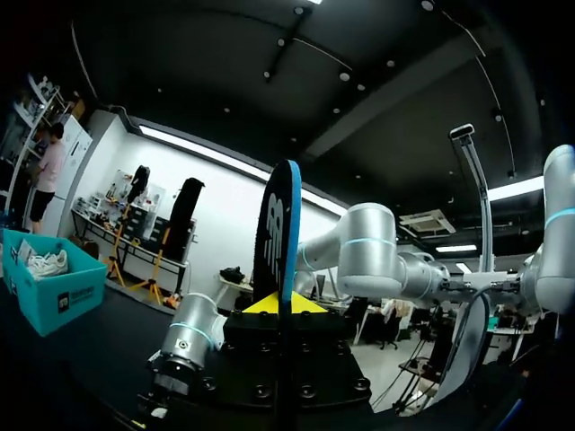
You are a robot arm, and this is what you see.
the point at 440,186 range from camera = 273 cm.
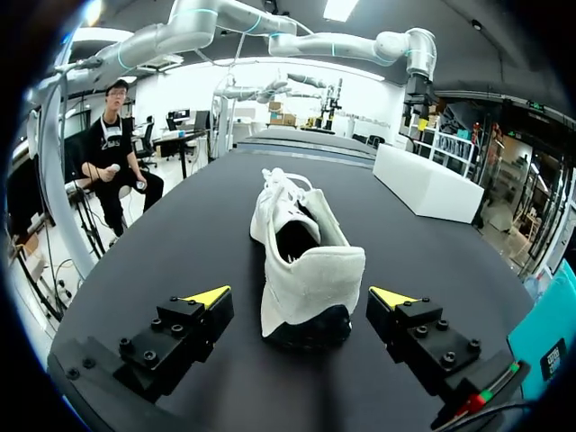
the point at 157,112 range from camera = 339 cm.
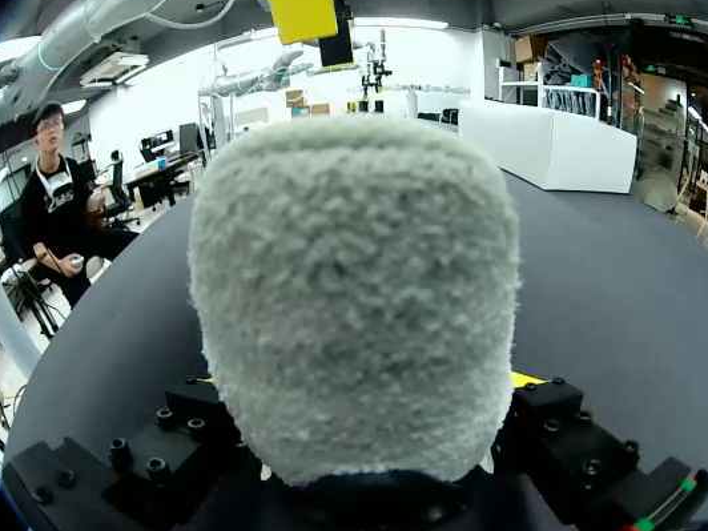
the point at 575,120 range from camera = 30 cm.
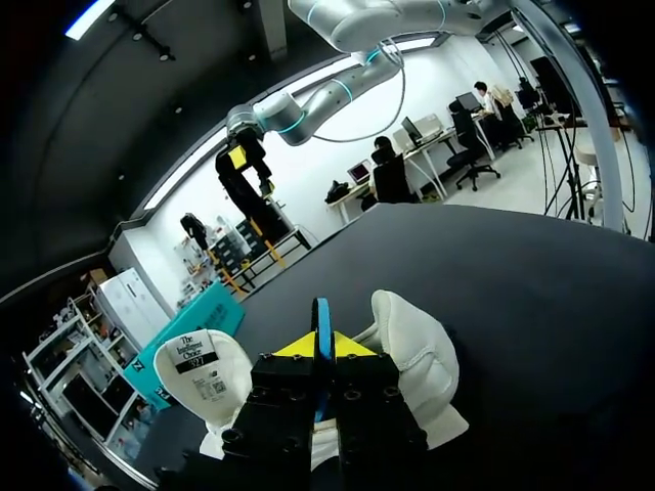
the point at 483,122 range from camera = 258 cm.
